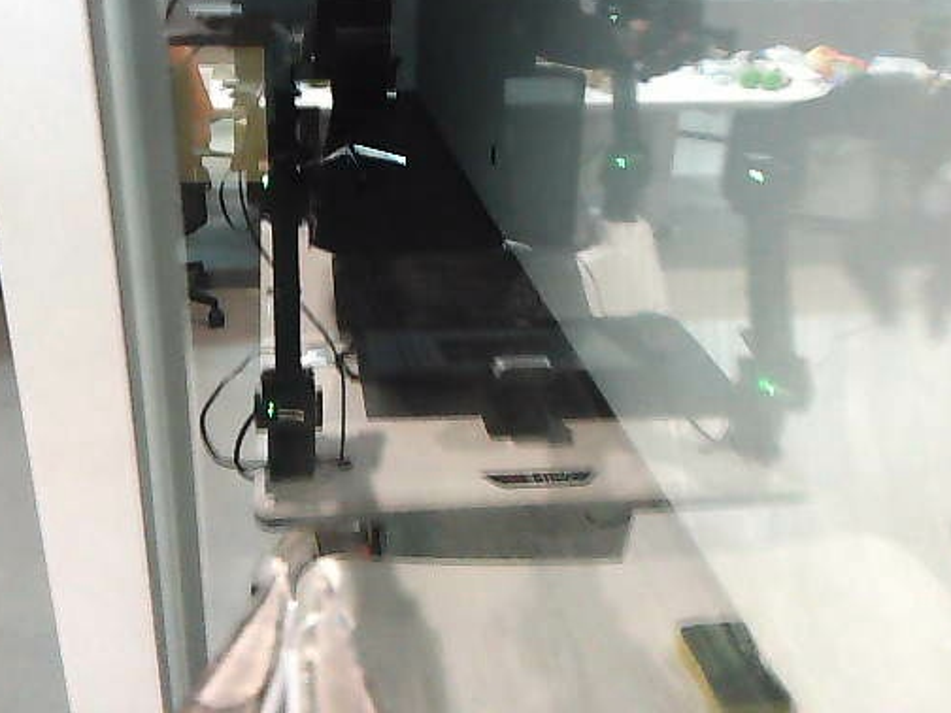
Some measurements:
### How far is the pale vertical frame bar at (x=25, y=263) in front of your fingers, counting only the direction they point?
17.6 centimeters

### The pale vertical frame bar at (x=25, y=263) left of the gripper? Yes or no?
yes

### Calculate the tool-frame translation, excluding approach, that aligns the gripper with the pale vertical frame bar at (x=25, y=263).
left by 10.7 centimeters, down by 5.5 centimeters

